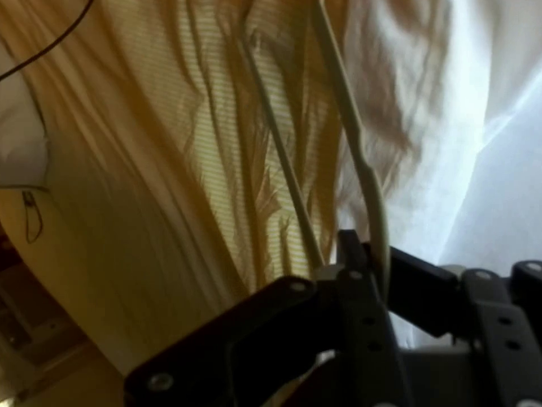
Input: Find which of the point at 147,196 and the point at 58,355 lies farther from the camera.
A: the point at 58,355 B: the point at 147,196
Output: A
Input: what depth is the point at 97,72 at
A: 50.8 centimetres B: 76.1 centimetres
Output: B
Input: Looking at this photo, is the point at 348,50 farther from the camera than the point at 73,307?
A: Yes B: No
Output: B
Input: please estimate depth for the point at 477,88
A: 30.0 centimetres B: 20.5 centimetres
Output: A
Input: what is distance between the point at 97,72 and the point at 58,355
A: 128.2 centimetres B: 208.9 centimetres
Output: A
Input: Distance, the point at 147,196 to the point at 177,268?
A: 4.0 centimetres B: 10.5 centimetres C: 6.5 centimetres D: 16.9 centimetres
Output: D
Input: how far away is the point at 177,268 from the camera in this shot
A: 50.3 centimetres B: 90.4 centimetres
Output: B
